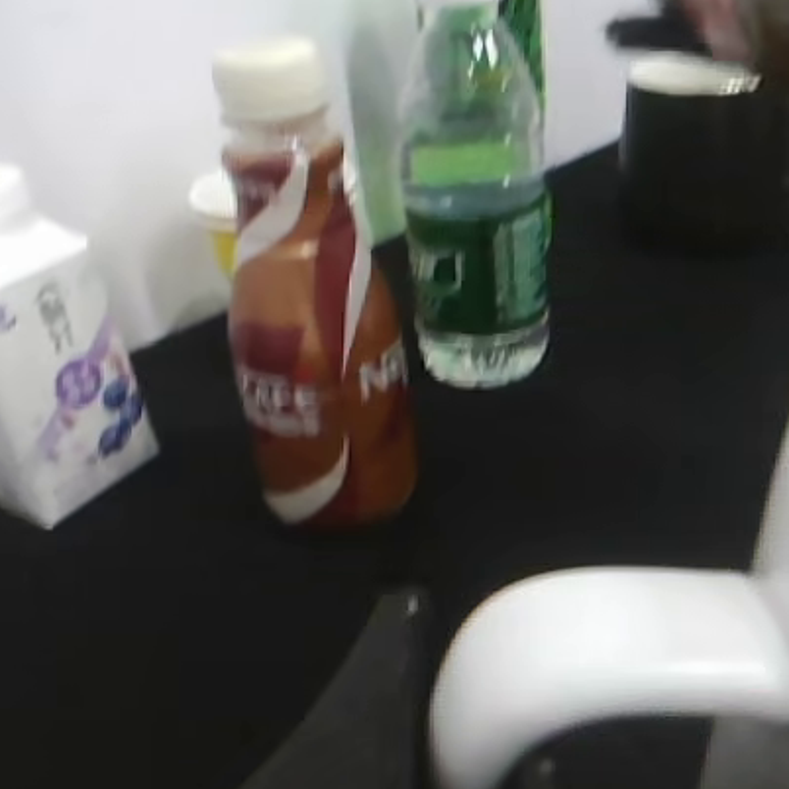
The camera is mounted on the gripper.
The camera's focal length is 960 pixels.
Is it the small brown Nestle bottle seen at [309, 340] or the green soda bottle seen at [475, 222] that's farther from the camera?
the green soda bottle
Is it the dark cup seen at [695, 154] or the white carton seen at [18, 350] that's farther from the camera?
the dark cup
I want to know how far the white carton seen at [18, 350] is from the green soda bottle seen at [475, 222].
17.2 cm
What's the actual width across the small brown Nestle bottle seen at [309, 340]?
4.6 cm
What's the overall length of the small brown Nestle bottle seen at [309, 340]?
15.3 cm
